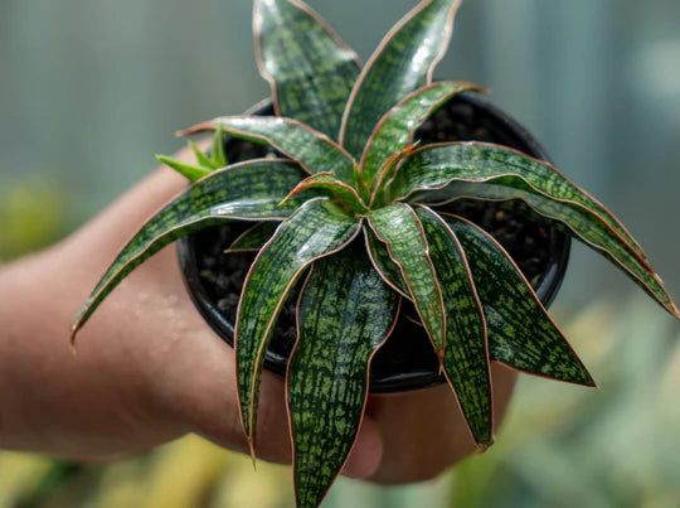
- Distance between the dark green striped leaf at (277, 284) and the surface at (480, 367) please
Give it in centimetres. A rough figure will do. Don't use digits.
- Six centimetres
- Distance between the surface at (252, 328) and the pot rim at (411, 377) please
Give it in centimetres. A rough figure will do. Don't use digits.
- Five centimetres
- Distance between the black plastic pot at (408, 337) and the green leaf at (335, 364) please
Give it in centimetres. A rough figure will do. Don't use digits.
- Three centimetres
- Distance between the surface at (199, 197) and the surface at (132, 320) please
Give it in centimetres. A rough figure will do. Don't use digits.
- Seven centimetres
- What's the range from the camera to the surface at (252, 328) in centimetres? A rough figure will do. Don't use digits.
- Thirty-one centimetres
